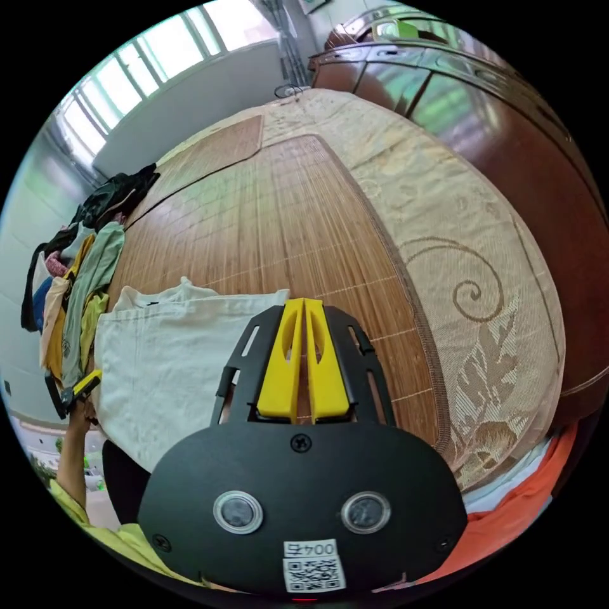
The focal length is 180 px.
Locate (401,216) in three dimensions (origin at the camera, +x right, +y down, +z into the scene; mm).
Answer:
(142, -132, 214)

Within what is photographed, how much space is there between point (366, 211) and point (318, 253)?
4.17 inches

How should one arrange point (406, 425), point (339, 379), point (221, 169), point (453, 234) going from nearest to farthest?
point (339, 379)
point (406, 425)
point (453, 234)
point (221, 169)

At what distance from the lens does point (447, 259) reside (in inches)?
6.79

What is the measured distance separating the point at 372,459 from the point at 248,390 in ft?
0.17

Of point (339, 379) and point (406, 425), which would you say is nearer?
point (339, 379)

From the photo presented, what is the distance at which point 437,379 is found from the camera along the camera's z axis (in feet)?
0.49

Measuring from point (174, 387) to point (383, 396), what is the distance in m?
0.28

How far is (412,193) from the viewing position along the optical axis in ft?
0.67

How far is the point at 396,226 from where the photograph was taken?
0.21m

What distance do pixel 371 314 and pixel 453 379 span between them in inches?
4.83

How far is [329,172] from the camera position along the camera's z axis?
11.27 inches

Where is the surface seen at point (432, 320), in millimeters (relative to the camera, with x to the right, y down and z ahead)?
(147, 14, 169)

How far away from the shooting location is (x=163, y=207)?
406mm

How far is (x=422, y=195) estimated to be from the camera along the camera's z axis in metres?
0.19

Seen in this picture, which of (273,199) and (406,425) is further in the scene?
(273,199)

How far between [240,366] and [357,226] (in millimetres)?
240

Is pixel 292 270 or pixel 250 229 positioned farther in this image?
pixel 250 229

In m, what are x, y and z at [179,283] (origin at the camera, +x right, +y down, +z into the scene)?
(-0.230, -0.046, 0.280)

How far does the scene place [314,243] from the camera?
9.54 inches

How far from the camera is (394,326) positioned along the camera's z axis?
18.2 cm

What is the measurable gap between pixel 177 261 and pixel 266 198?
21.8 cm

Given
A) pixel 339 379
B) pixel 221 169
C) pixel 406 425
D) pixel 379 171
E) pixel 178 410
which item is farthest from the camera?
pixel 221 169
